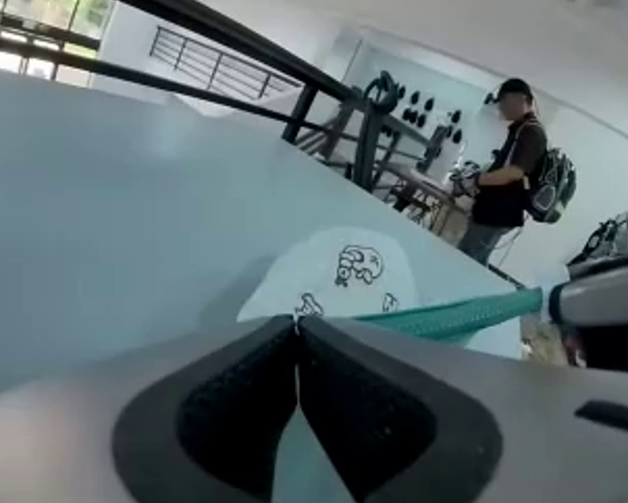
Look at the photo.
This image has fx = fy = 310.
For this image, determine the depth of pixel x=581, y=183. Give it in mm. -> 3199 mm
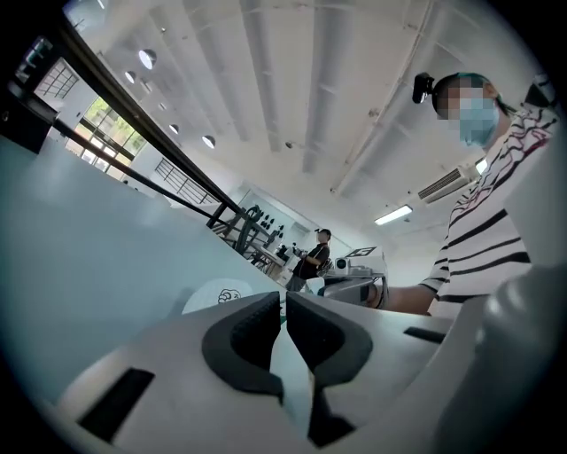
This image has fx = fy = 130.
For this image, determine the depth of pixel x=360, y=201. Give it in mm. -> 4020 mm
